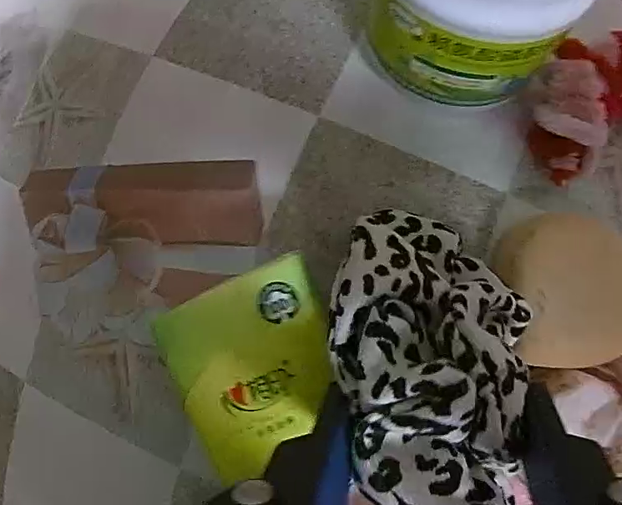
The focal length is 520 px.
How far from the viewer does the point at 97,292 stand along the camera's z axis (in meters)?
0.161

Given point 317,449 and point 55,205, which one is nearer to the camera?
point 317,449

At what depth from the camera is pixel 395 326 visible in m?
0.109

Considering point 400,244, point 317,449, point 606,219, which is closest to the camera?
point 317,449

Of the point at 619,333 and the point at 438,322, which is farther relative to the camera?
the point at 619,333

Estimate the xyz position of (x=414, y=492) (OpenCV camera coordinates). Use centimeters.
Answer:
(1.9, 4.9, 9.4)

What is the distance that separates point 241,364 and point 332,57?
10.2 centimetres

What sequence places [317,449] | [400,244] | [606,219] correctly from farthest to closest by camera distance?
[606,219] > [400,244] > [317,449]

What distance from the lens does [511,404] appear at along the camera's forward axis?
10.0 cm

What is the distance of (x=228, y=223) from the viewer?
6.26 inches

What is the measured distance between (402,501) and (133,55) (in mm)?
165

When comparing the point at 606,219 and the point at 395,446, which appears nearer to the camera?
the point at 395,446

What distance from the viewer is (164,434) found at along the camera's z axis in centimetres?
15.4

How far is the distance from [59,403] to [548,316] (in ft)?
0.529

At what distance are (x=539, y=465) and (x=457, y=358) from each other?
29 millimetres

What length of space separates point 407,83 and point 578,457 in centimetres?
10.9

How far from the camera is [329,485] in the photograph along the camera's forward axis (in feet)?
0.288

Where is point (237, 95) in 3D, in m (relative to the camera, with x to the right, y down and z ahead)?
(-0.026, -0.051, 0.164)

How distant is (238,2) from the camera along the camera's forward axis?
6.64 inches

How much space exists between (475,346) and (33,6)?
0.215 meters

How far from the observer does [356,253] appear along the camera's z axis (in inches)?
4.73

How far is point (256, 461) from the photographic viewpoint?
12.7 centimetres

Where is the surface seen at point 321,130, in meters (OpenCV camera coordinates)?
(0.003, -0.039, 0.160)
